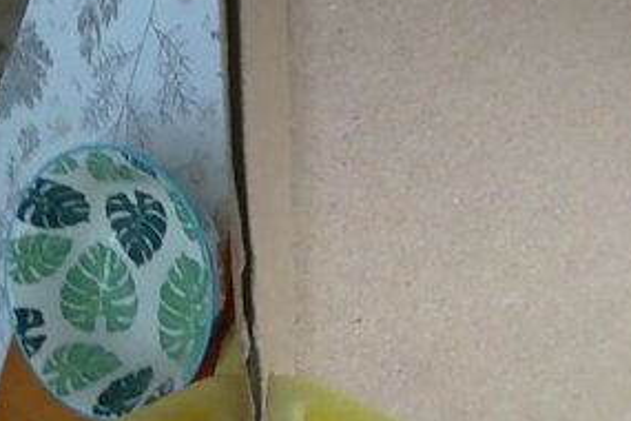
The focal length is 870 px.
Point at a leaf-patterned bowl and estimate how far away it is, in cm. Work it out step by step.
Location: (109, 255)
Opposite edges: (10, 307), (213, 252)
Apparent span = √((213 - 10)² + (307 - 252)²) = 210 px
True span ≈ 10.3 cm
Distance from the camera = focal length × true span / apparent span = 870 × 10.3 / 210 = 42.7 cm
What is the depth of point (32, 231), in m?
0.415
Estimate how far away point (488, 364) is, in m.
0.146
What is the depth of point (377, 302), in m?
0.130
